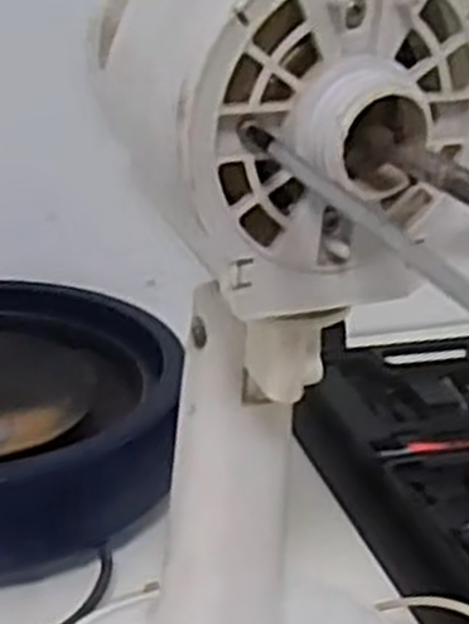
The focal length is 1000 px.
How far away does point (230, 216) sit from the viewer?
306 mm

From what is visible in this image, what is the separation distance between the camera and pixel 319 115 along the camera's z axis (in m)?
0.295

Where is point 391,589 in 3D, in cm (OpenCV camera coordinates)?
(9.4, 16.4, 58.3)

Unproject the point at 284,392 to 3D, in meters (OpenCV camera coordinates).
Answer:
(0.018, 0.029, 0.364)

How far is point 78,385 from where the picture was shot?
679 millimetres

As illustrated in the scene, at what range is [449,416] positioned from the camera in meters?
0.737

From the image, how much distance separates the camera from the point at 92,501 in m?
0.570

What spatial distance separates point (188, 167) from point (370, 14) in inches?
2.66

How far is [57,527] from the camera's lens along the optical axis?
561 millimetres

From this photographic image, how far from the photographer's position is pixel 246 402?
0.395 m

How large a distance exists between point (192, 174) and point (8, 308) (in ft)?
1.723

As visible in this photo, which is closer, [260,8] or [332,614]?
[260,8]

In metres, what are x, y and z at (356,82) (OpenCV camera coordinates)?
(0.034, -0.063, 0.294)

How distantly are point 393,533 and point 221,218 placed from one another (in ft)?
1.250

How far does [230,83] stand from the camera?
0.289 m

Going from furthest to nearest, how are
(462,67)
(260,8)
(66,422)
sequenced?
(66,422), (462,67), (260,8)

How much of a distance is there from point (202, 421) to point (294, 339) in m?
0.074

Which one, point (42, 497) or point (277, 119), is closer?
point (277, 119)

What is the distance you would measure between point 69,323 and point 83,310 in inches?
1.20

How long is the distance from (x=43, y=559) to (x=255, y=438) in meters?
0.219

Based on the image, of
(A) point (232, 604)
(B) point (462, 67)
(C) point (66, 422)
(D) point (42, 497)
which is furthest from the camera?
(C) point (66, 422)

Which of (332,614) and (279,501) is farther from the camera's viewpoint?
(332,614)

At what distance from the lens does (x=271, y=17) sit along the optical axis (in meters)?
0.288
